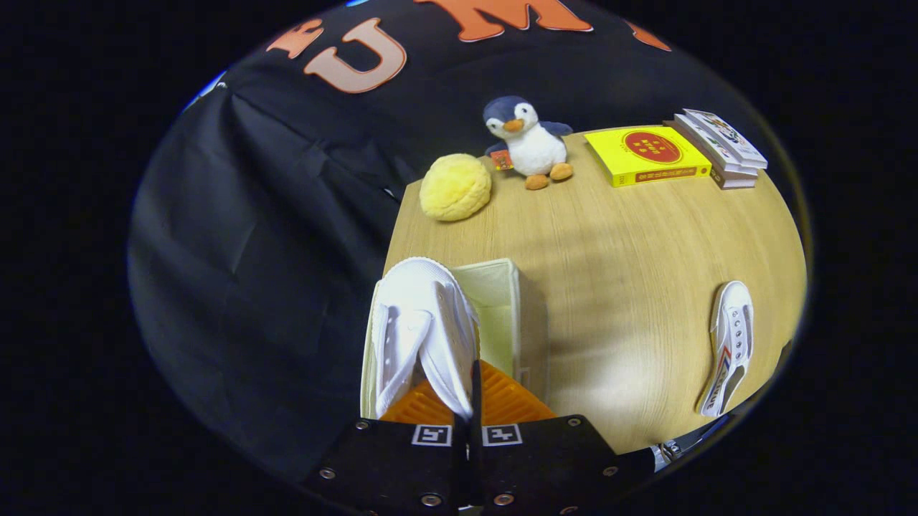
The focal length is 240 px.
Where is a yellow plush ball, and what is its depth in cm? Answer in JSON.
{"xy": [455, 188], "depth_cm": 43.3}
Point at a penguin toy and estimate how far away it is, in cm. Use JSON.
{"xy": [529, 142], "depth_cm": 38.1}
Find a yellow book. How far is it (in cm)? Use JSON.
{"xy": [646, 154], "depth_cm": 31.8}
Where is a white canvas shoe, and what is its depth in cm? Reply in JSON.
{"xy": [419, 326], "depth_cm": 12.2}
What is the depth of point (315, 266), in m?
0.757
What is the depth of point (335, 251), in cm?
84.4
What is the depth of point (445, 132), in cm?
65.9
